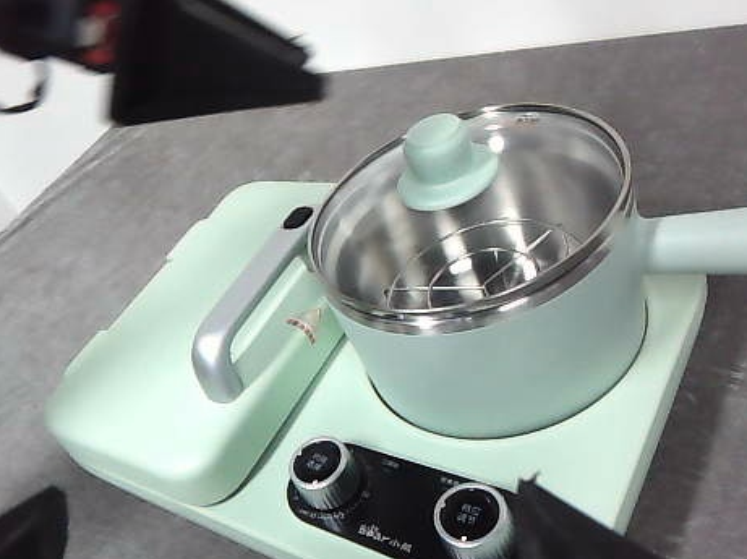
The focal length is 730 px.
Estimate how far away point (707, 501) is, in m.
0.359
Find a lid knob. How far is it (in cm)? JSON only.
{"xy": [451, 169], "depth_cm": 33.5}
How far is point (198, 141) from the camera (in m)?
0.917
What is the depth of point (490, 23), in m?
0.747
